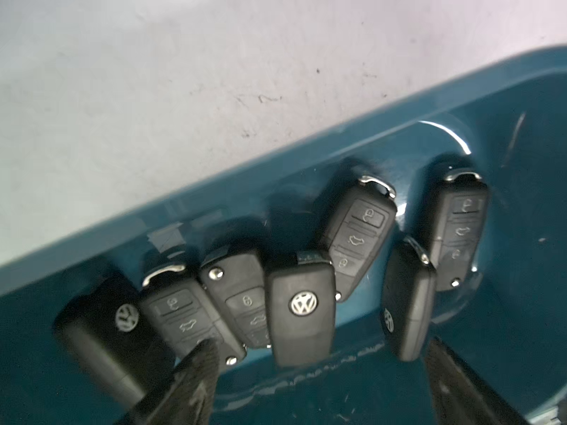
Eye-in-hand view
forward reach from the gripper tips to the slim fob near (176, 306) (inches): 0.7
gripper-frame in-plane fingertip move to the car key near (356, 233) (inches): 0.8 to the right and 1.1 up
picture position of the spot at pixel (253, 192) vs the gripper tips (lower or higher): higher
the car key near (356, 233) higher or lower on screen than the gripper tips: higher
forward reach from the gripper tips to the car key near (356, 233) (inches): 1.4
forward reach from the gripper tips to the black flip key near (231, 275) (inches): 0.9
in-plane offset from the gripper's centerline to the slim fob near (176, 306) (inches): 2.5 to the left and 0.0 up
